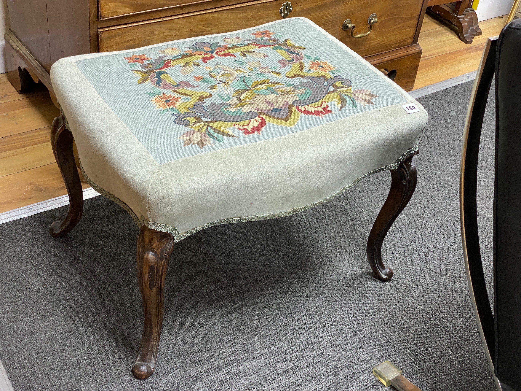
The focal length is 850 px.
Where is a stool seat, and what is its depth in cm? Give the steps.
Position in the image: (229, 137)
Opposite edges: (57, 161), (424, 114)
Apparent size = √((424 − 57)² + (161 − 114)²) = 370 px
Physical size ≈ 60.5 cm
Distance from the camera = focal length × physical size ÷ apparent size = 850 × 60.5 ÷ 370 = 139.0 cm
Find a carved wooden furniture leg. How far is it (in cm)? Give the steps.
Position in the image: (151, 293)
Opposite edges: (145, 378), (155, 231)
Apparent size = √((155 − 145)² + (378 − 231)²) = 147 px
Physical size ≈ 23.4 cm
Distance from the camera = focal length × physical size ÷ apparent size = 850 × 23.4 ÷ 147 = 135.3 cm
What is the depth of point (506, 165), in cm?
113.7
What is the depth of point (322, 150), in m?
1.35
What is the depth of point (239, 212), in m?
1.34
